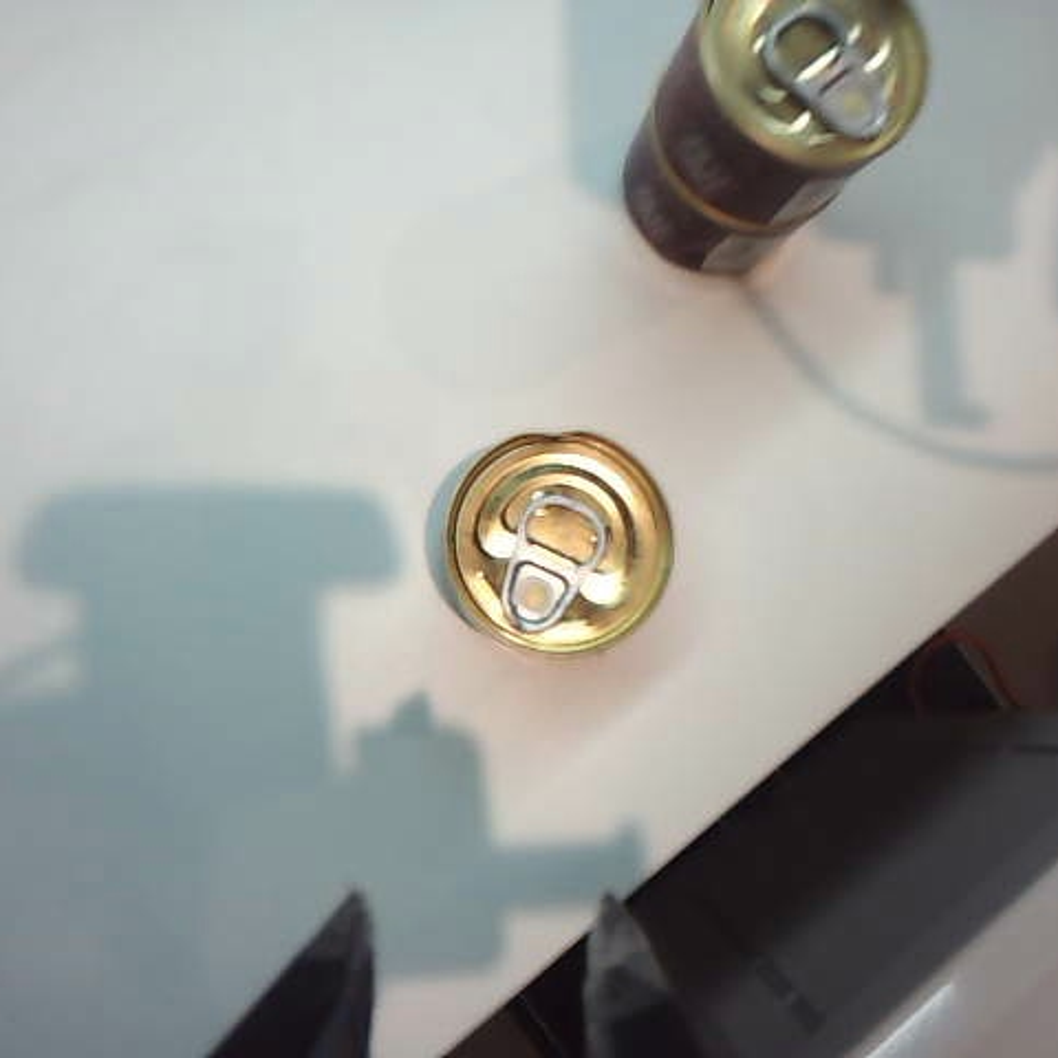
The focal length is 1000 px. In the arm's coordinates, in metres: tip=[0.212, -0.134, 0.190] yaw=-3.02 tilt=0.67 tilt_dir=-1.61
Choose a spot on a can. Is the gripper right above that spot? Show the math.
Can: pixel (558, 541)
Where the gripper would land: (457, 777)
Error right in the picture ~ 0.020 m
Error up in the picture ~ 0.057 m
Picture right, in the arm's axes = (cos(yaw), sin(yaw)) = (cos(-3.02), sin(-3.02)) = (-0.993, -0.121)
Picture up, in the arm's axes = (-sin(yaw), cos(yaw)) = (0.121, -0.993)
Move = error right * picture right + error up * picture up = 0.020 * (-0.993, -0.121) + 0.057 * (0.121, -0.993) = (-0.013, -0.059) m
New position = tip + move = (0.212, -0.134) + (-0.013, -0.059) = (0.199, -0.193) m
Length of the move = sqrt((-0.013)**2 + (-0.059)**2) = 0.060 m
Lined up (within 0.02 m)? 0.060 >= 0.02, so no
